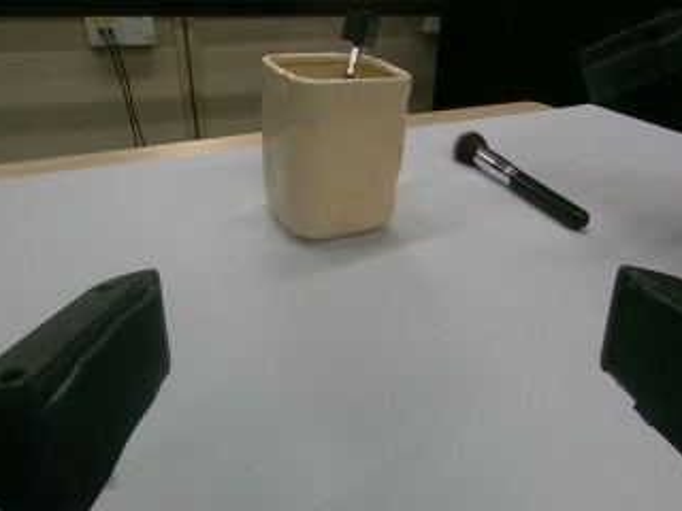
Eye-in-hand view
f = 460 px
direct distance the cup located at (333, 145)–the brush located at (523, 184) (cm) = 19.9
the cup real width (cm) = 9.3
the cup longest visible dimension (cm) = 13.3
